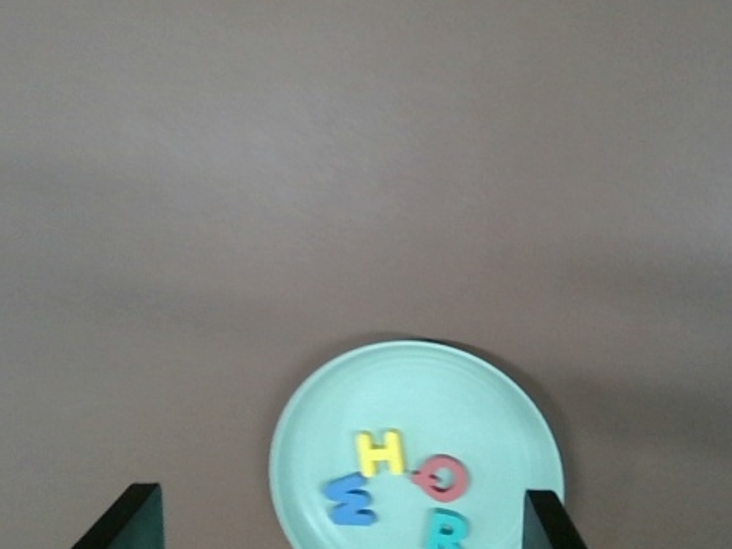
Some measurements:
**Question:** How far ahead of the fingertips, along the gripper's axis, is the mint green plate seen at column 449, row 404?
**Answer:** About 0.260 meters along the axis.

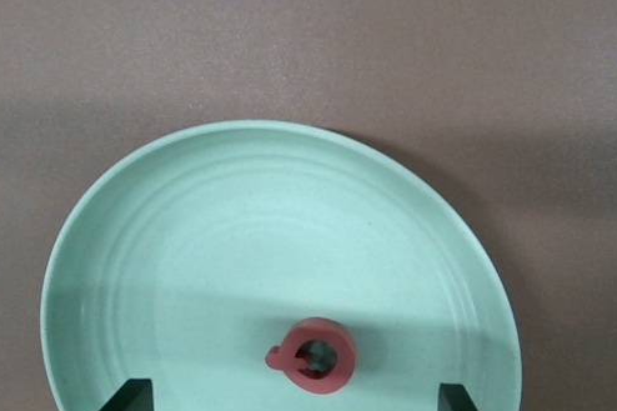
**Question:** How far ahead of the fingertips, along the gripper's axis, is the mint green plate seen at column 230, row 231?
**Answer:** About 0.050 meters along the axis.

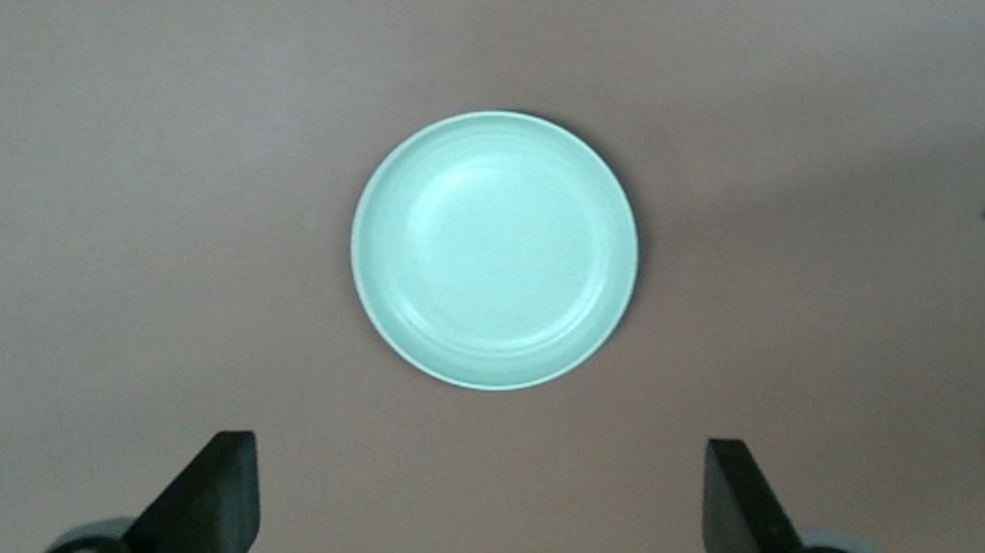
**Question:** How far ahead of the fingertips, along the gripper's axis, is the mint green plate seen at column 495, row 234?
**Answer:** About 0.391 meters along the axis.

